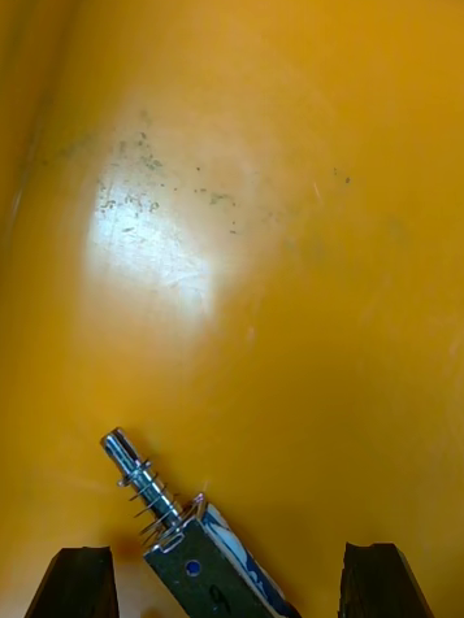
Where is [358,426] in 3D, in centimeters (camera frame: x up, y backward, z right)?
(-2.7, -11.4, 2.8)

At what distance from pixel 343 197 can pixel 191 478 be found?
7.2 cm

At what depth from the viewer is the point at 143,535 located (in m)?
0.114

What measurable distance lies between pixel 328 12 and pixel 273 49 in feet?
0.050

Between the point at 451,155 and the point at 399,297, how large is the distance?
3.4cm

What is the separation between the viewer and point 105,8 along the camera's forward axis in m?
0.117

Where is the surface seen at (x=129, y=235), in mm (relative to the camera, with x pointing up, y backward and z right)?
(17, -116, -23)

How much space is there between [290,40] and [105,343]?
8.0 cm

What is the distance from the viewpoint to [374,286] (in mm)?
115

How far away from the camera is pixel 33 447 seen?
115mm

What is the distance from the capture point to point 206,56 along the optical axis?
117 mm

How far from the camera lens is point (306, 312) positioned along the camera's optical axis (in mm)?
115

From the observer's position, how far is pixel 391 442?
0.374 ft

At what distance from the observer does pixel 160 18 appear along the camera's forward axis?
0.117 meters

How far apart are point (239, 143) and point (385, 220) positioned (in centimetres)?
3.7

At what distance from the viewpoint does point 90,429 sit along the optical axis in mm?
115

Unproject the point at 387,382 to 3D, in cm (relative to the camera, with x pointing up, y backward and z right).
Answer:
(-1.7, -11.4, 3.5)

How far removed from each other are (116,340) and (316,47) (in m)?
0.081
